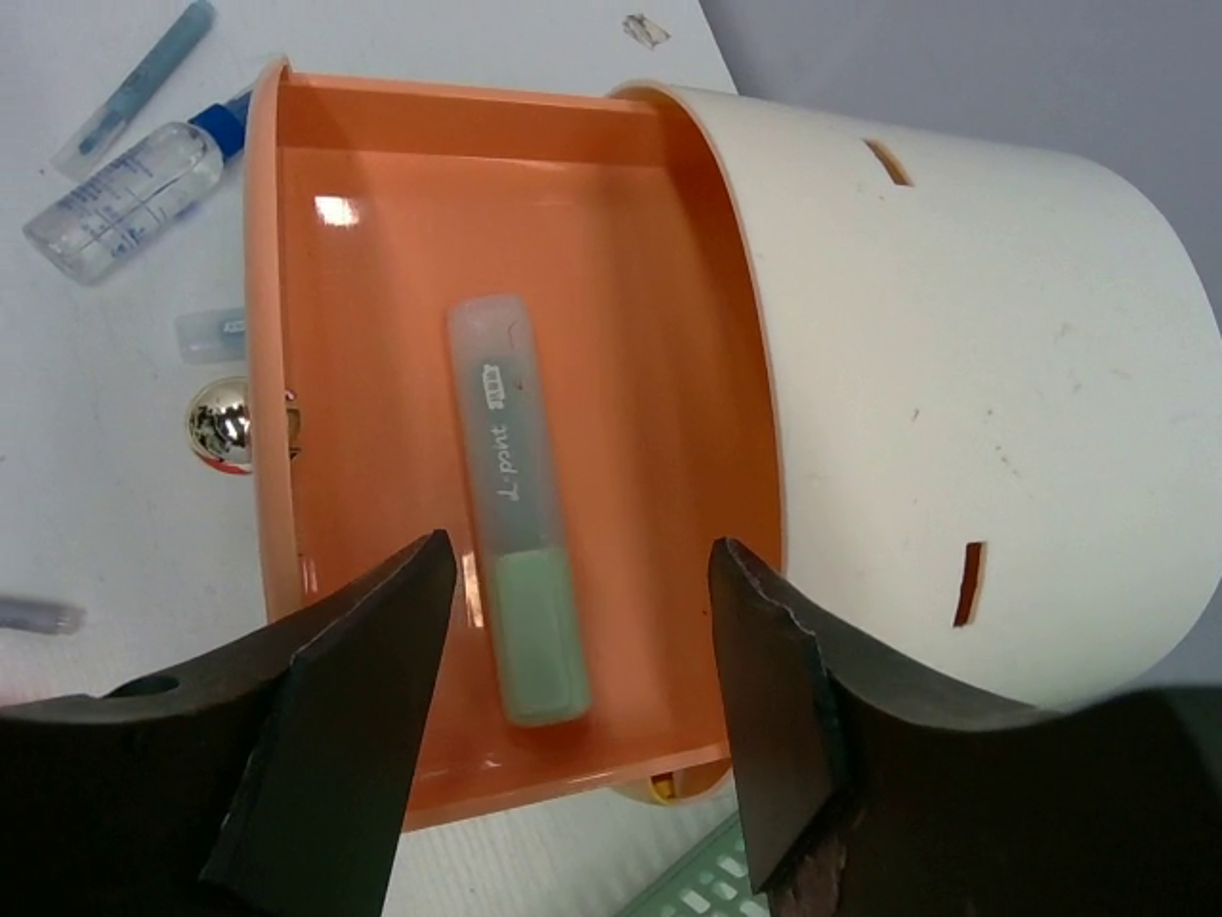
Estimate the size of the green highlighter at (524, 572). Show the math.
Actual span ~ 11.5 cm
Opposite edges: (481, 299), (548, 722)
Span in the image = sqrt((548 - 481)**2 + (722 - 299)**2) = 428 px
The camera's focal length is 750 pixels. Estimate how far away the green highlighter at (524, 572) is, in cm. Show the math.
Depth = focal length * actual span / span in the image = 750 * 11.5 / 428 = 20.2 cm
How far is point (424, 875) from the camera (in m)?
0.345
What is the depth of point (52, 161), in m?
0.351
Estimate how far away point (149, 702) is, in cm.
6.7
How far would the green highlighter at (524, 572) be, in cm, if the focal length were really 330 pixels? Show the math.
Depth = focal length * actual span / span in the image = 330 * 11.5 / 428 = 8.9 cm
